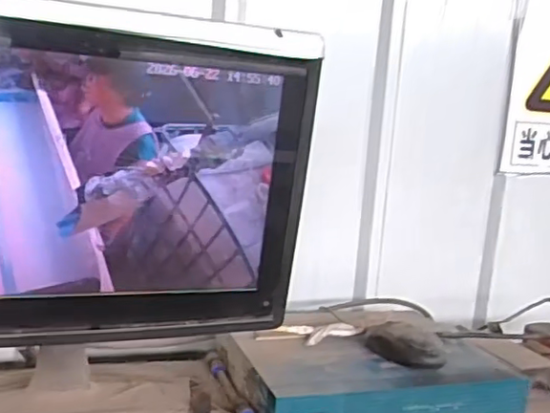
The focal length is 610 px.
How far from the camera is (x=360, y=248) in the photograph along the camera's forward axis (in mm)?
860

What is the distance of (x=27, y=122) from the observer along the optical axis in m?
0.460

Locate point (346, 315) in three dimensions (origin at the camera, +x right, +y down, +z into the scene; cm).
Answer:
(8.2, 12.7, 70.3)

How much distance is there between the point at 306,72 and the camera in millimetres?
516

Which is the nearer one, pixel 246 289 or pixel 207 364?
pixel 246 289

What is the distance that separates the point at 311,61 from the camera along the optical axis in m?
0.513

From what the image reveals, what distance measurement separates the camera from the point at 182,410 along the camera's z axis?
1.753ft

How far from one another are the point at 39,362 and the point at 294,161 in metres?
0.286

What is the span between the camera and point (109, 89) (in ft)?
1.551

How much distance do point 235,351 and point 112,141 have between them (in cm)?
25.4

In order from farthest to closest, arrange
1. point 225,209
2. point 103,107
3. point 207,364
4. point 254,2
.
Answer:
point 254,2, point 207,364, point 225,209, point 103,107

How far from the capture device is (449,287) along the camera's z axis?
0.933 metres

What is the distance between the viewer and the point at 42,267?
494 millimetres

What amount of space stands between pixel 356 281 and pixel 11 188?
1.698 ft

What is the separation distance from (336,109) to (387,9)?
14.0cm

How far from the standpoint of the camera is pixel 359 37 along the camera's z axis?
32.51 inches

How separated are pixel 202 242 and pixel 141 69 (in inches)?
5.98

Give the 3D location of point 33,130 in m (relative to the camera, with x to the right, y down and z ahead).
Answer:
(-0.180, -0.056, 0.463)

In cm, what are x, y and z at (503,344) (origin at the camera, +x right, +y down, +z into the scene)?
(24.9, 15.0, 65.6)

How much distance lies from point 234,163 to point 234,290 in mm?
117

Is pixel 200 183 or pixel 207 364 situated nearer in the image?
pixel 200 183

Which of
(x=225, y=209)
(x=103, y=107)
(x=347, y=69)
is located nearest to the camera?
(x=103, y=107)

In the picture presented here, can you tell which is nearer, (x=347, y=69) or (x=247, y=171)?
(x=247, y=171)
